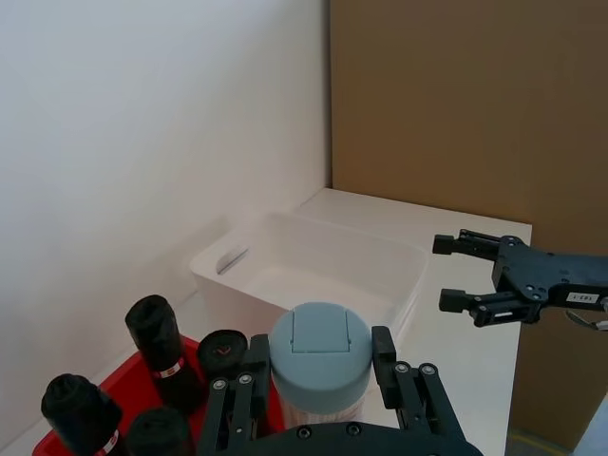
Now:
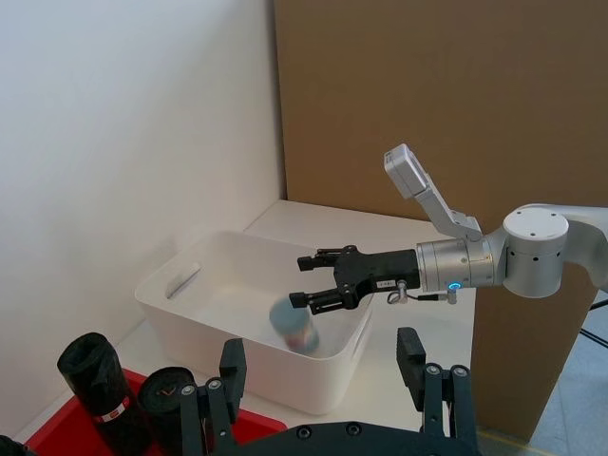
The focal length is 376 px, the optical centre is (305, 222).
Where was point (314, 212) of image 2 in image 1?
[361, 201]
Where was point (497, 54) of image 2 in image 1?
[566, 41]
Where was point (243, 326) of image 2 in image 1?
[288, 305]
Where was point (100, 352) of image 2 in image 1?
[161, 313]
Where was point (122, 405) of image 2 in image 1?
[177, 364]
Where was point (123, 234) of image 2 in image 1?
[181, 210]
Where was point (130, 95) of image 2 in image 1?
[194, 78]
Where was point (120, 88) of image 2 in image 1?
[185, 72]
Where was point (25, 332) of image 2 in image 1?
[94, 292]
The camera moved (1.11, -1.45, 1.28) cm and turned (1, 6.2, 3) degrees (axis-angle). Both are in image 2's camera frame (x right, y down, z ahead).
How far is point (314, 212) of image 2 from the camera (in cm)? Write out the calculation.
Match in image 1: (361, 201)
Lens distortion: small
With the camera's turn undone = (361, 201) rotated by (-1, -6.2, -3) degrees = (319, 206)
Disparity in y = 206 - 212 = -6 px, too small to triangulate
Depth by eye ≈ 89.7 cm
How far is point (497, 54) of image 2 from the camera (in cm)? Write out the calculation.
Match in image 1: (566, 41)
Lens distortion: small
With the camera's turn undone = (566, 41) rotated by (-1, -6.2, -3) degrees = (499, 49)
Disparity in y = 49 - 54 = -5 px, too small to triangulate
Depth by eye ≈ 64.9 cm
